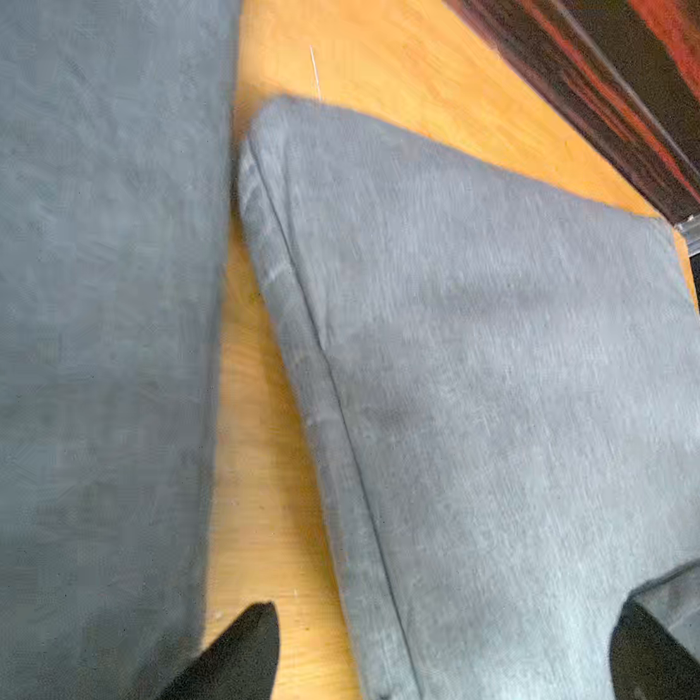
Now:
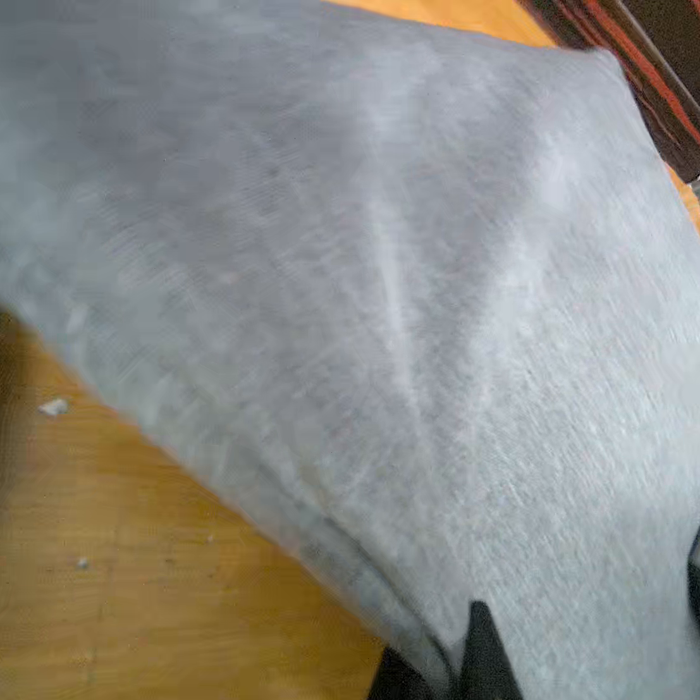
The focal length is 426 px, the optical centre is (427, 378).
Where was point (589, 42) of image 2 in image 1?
[589, 107]
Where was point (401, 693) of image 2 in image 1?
on the gripper
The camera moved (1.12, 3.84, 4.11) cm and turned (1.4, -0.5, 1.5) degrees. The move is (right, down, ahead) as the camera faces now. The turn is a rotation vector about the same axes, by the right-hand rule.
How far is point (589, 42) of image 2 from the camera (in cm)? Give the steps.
Same point in image 1: (589, 107)
Lens distortion: small, but non-square pixels can throw off triangulation
Depth by eye ~ 37.1 cm
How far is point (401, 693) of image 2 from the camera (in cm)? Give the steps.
Same point in image 1: it moves with the camera, so can't triangulate
Depth by eye ~ 6.8 cm
